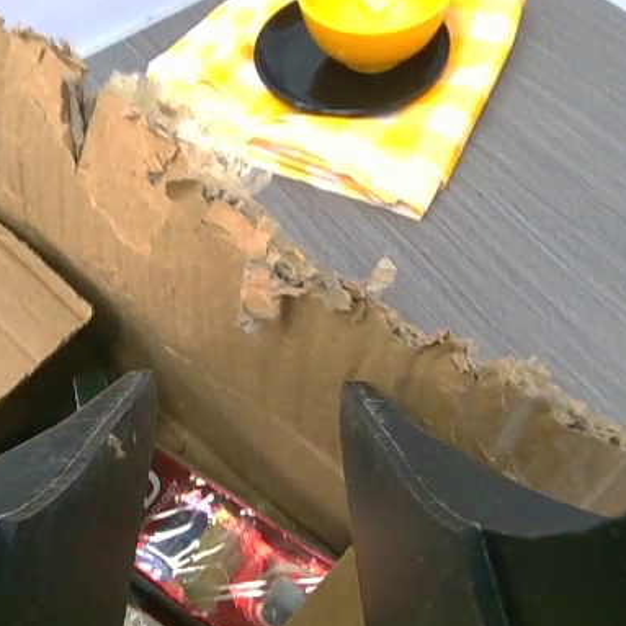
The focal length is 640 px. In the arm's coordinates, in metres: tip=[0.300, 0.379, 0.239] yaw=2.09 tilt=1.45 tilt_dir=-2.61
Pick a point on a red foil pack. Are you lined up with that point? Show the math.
Red foil pack: at (237, 572)
Where the gripper would land, going straight down: (293, 554)
Offset right in the picture ≈ -0.026 m
Offset up in the picture ≈ -0.007 m
Picture right, in the arm's axes = (cos(yaw), sin(yaw)) = (cos(2.09), sin(2.09)) = (-0.496, 0.868)
Picture up, in the arm's axes = (-sin(yaw), cos(yaw)) = (-0.868, -0.496)
Move = offset right · picture right + offset up · picture up = -0.026 · (-0.496, 0.868) + (-0.007) · (-0.868, -0.496) = (0.019, -0.019) m
Target = tip + move = (0.300, 0.379) + (0.019, -0.019) = (0.319, 0.360) m
Distance to move = √(0.019² + (-0.019)²) = 0.027 m
Lined up (within 0.02 m)? 0.027 ≥ 0.02, so no
